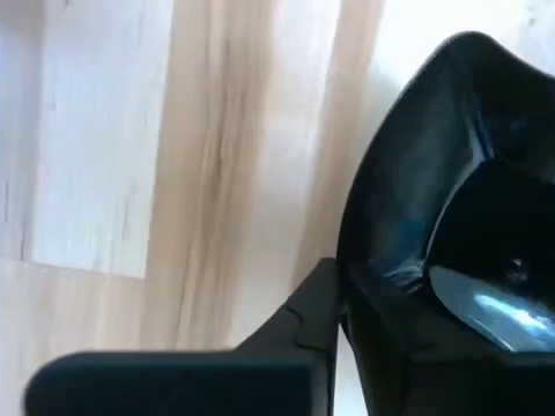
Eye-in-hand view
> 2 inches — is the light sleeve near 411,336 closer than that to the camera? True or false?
I can't tell, because I don't see any light sleeve.
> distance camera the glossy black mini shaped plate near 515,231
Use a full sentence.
The glossy black mini shaped plate near 515,231 has a depth from the camera of 4.1 inches.
